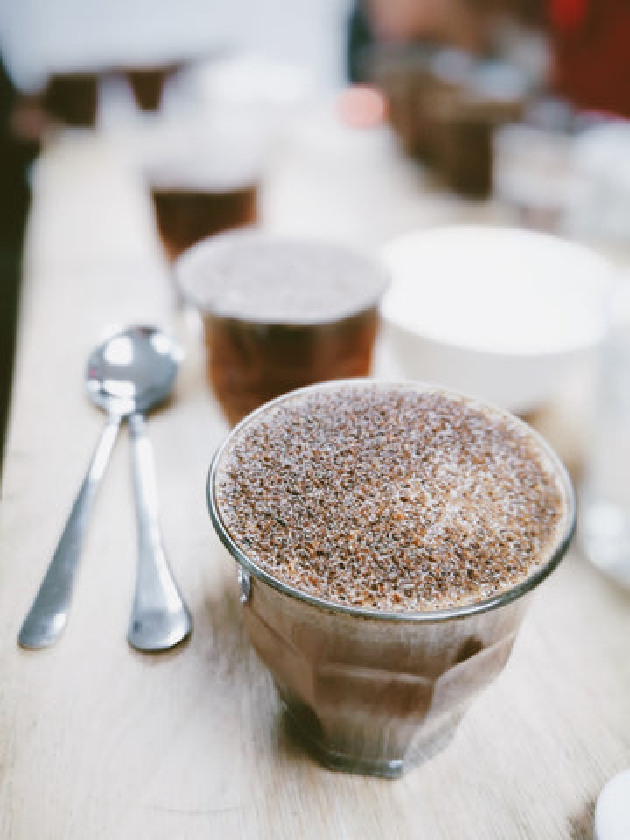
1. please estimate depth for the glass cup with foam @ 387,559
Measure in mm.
about 225 mm
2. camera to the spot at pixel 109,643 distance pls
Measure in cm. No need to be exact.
about 27 cm
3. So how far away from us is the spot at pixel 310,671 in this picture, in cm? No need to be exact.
about 23 cm
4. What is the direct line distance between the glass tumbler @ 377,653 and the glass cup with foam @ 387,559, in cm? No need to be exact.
about 2 cm
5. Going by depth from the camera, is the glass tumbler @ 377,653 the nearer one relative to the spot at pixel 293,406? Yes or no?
yes
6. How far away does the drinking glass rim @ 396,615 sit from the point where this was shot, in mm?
about 206 mm
